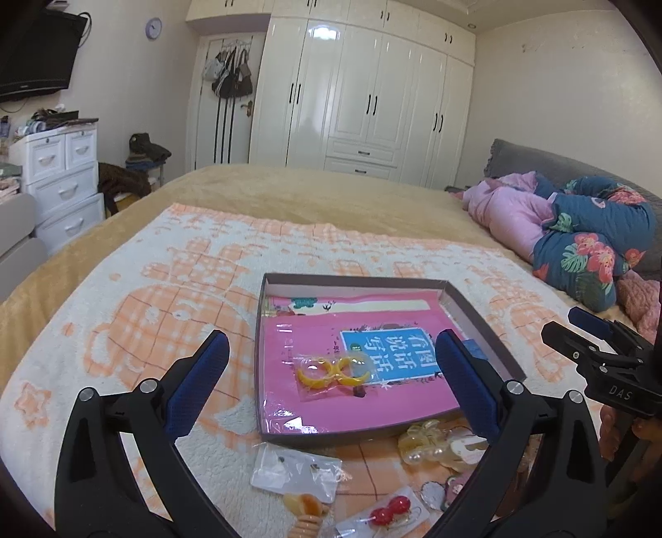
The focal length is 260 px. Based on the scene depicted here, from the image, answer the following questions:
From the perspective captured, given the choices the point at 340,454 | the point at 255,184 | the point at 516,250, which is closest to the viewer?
the point at 340,454

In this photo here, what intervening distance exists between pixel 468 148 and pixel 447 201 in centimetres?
159.4

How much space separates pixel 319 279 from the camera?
36.0cm

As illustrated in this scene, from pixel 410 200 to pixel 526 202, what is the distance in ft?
1.921

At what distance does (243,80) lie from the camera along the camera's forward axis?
7.554ft

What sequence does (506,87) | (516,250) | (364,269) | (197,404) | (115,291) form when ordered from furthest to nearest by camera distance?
(506,87), (516,250), (364,269), (115,291), (197,404)

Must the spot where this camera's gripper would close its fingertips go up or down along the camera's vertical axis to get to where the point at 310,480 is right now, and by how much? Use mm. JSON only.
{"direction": "down", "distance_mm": 126}

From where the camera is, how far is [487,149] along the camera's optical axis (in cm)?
210.0

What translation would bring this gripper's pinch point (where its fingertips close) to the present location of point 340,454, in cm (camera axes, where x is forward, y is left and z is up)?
(4.1, -0.9, -12.7)

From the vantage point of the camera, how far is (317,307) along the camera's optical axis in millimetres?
351

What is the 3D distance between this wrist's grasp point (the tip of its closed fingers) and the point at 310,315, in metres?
0.208

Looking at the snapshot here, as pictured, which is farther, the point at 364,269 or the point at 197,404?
the point at 364,269

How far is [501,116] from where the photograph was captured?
181.6 centimetres

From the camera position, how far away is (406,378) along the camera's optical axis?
10.16 inches

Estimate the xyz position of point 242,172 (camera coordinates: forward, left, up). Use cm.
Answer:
(123.1, 46.5, 48.2)

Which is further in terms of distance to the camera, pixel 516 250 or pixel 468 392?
pixel 516 250

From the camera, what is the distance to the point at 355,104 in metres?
2.261

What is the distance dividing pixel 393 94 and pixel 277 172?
1848 mm

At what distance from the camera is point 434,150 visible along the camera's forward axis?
2538mm

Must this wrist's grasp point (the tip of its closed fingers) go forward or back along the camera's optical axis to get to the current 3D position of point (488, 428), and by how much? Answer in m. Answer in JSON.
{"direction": "back", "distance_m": 0.076}

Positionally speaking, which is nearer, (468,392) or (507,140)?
(468,392)

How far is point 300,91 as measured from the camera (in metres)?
2.141

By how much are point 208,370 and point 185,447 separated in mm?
144

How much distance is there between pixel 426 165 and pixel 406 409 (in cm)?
289.9

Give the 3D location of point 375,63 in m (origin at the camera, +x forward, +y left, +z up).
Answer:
(2.034, -0.465, 2.100)

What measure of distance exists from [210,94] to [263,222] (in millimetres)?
2993

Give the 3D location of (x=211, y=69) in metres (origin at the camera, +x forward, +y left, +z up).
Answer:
(2.176, 1.451, 2.367)
